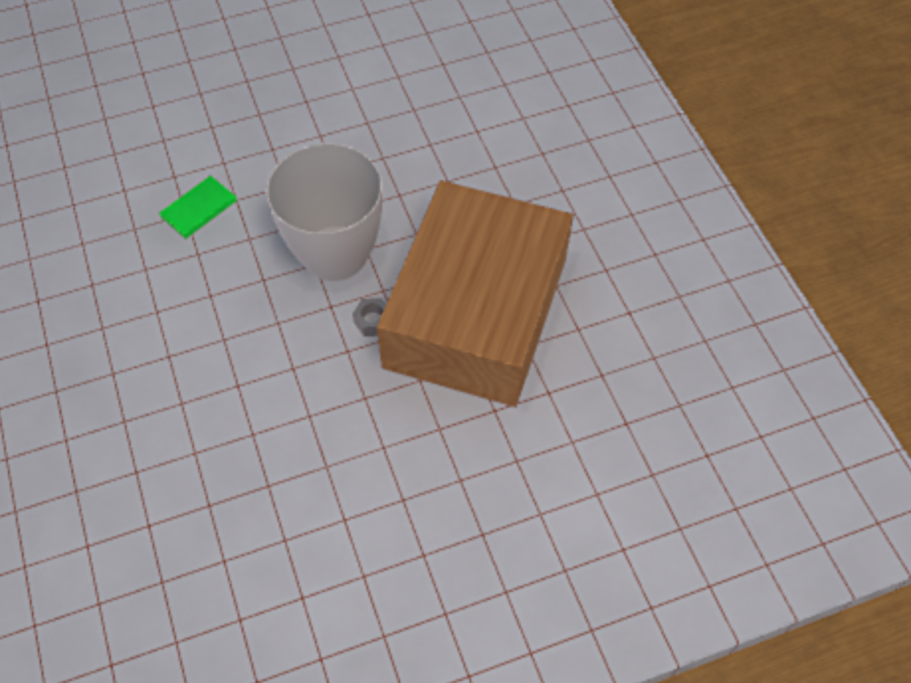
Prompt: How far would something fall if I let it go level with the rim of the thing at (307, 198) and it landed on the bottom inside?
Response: 7.9cm

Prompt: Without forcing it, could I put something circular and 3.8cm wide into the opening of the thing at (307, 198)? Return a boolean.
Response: True

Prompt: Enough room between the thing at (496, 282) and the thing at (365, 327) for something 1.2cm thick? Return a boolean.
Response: False

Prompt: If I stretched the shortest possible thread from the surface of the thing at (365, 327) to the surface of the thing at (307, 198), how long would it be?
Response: 2.5cm

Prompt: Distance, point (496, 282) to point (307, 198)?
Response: 17.6cm

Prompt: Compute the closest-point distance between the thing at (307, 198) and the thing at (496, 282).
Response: 3.0cm

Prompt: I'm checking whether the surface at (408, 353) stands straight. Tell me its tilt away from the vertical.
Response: 0°

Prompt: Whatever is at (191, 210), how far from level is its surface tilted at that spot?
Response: 0°

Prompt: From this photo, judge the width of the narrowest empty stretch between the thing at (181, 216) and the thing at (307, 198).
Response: 6.9cm

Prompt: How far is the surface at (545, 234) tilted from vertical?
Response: 90°

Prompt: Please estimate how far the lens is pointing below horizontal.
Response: 59°

